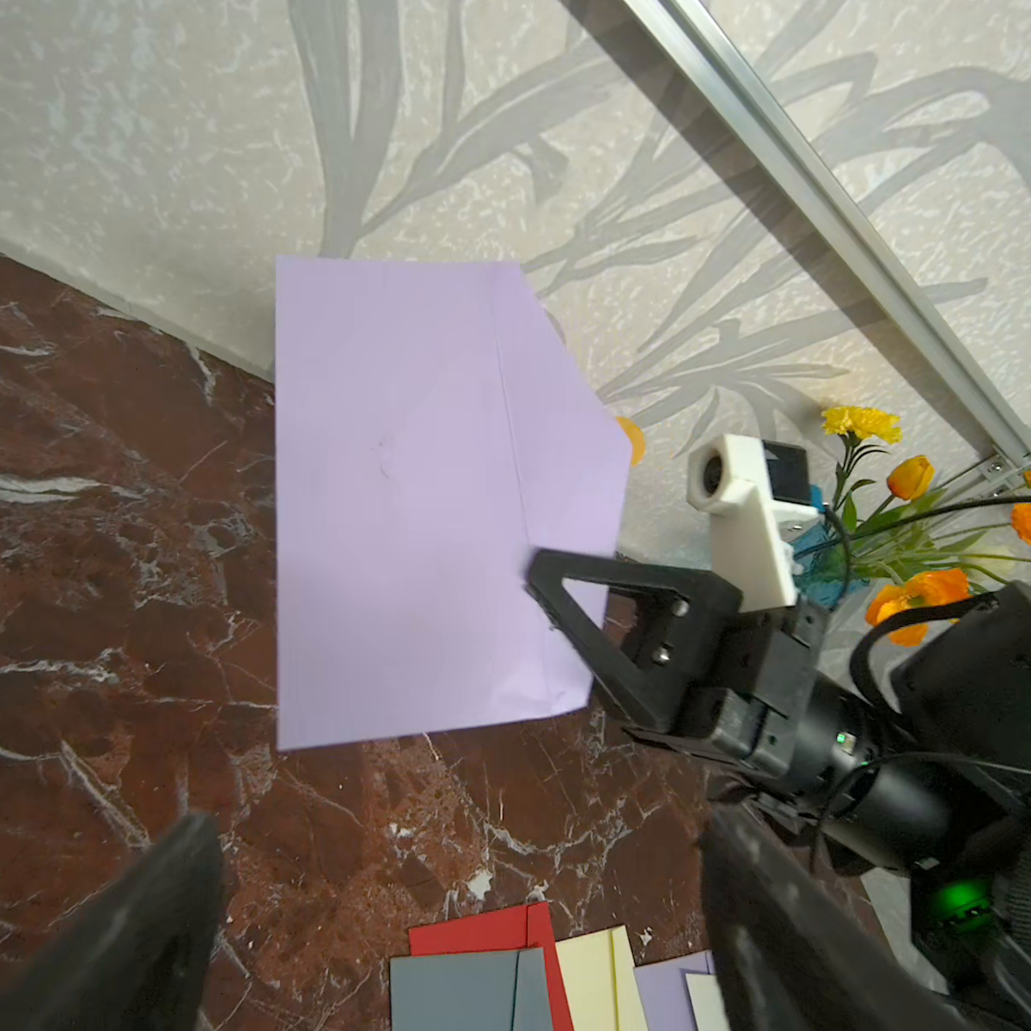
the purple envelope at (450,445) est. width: 15.2 cm
